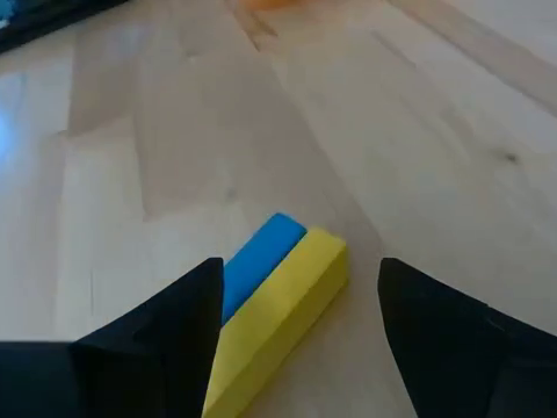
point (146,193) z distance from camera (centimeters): 19.3
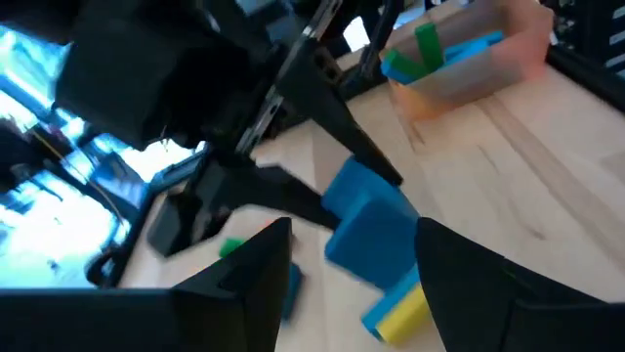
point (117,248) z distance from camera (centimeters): 57.8
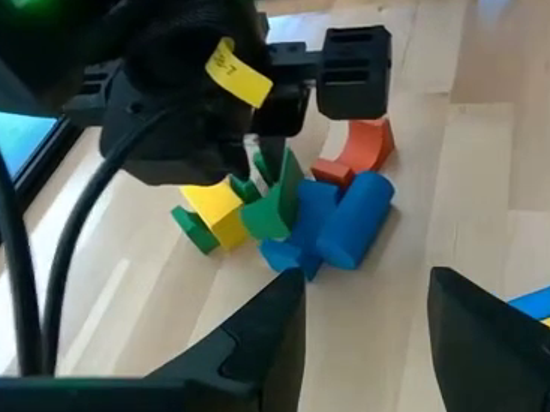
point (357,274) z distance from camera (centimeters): 30.4
